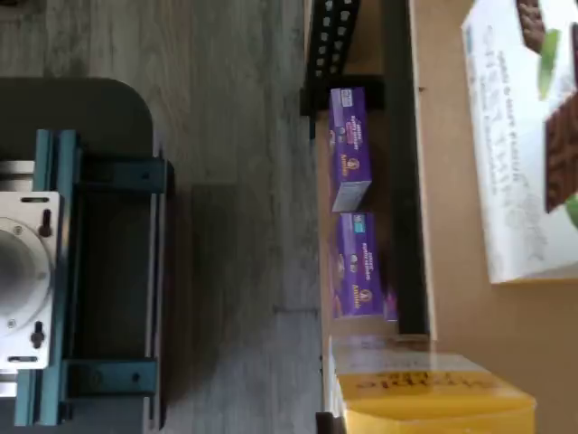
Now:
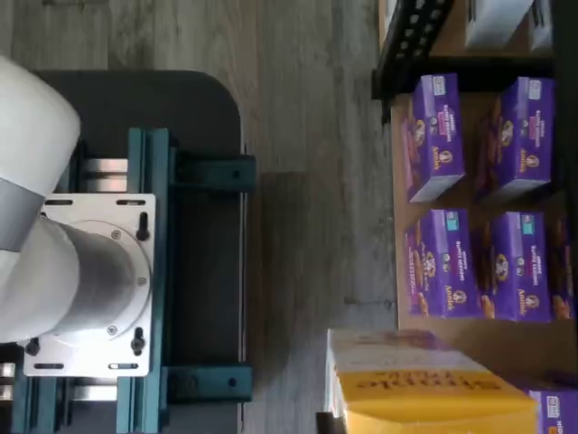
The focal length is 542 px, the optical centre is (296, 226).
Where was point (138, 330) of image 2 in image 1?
[38, 324]
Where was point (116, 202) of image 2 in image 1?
[21, 199]
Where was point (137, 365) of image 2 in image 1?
[36, 358]
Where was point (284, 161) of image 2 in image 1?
[215, 174]
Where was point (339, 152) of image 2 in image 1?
[268, 165]
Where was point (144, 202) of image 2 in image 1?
[48, 200]
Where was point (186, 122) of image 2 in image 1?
[100, 127]
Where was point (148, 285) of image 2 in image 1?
[48, 279]
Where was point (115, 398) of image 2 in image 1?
[15, 393]
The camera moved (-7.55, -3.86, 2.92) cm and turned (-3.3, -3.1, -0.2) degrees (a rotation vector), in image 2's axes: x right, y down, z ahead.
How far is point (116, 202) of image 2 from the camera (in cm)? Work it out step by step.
In image 1: (21, 199)
Lens distortion: small
Corrected for the turn = (21, 199) rotated by (3.3, 3.1, 0.2) degrees = (56, 168)
Disparity in x = 56 - 116 = -60 px
Pixels from centre = 56 - 296 = -240 px
Depth = (focal length × move right - pixels from centre × move ahead) / disparity = (542 × (-7.55) - (-240) × 2.92) / (-60) = (-4092.1 - (-700.8)) / (-60) = -3391.3 / (-60) = 56.5 cm
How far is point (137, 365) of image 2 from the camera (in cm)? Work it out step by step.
In image 1: (36, 358)
Lens distortion: small
Corrected for the turn = (36, 358) rotated by (3.3, 3.1, 0.2) degrees = (74, 322)
Disparity in x = 74 - 137 = -63 px
Pixels from centre = 74 - 296 = -222 px
Depth = (focal length × move right - pixels from centre × move ahead) / disparity = (542 × (-7.55) - (-222) × 2.92) / (-63) = (-4092.1 - (-648.24)) / (-63) = -3443.86 / (-63) = 54.7 cm
